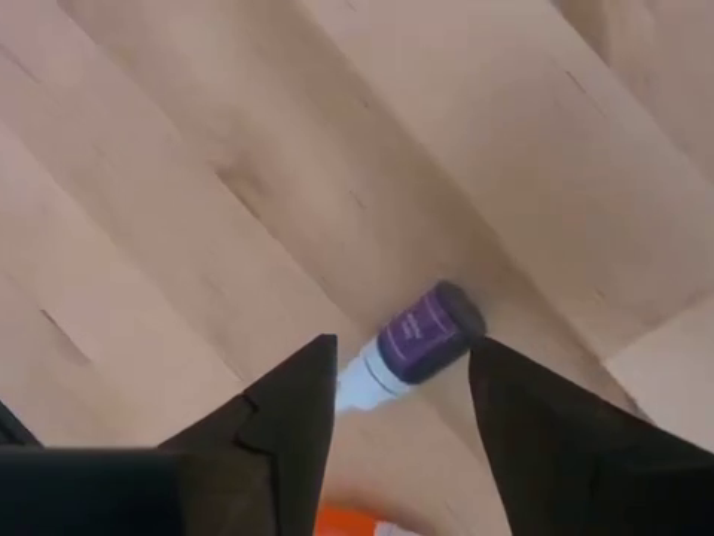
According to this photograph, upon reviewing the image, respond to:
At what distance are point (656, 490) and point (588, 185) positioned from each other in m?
0.08

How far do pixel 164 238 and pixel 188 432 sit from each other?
10.5 centimetres

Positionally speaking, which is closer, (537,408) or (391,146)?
(537,408)

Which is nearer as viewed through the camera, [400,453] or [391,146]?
[391,146]

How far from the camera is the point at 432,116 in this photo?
4.79 inches

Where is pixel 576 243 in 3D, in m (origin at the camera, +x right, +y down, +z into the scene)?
(0.055, -0.006, 0.120)

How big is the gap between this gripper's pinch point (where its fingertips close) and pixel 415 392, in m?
0.04

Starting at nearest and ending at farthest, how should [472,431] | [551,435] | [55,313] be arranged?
[551,435]
[472,431]
[55,313]

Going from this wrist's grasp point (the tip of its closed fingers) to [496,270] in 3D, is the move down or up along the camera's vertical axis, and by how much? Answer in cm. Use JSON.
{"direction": "up", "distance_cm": 1.9}

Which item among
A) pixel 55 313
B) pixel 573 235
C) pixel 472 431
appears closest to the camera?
pixel 573 235

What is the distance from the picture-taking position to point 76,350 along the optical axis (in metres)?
0.18

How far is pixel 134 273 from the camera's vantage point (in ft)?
0.54

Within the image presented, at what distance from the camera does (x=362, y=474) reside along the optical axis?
159 mm

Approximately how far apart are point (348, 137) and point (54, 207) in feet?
0.36

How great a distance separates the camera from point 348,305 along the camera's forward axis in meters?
0.14

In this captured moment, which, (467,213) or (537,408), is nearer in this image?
(537,408)

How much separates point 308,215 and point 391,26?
0.177ft

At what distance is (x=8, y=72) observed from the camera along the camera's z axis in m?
0.16

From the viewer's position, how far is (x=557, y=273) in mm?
123

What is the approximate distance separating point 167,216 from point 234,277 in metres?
0.03

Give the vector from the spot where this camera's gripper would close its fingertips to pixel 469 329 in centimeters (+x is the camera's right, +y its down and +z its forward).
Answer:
(1.5, -0.4, 1.2)

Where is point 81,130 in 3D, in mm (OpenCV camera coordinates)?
(-88, -44, 155)

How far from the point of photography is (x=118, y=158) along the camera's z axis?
0.503 feet

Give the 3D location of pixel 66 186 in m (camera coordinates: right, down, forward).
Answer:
(-0.097, -0.027, 0.162)

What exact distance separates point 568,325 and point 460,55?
0.07 meters

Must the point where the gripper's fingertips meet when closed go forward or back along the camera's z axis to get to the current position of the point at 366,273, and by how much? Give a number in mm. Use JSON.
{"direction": "forward", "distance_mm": 30}

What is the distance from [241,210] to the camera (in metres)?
0.14
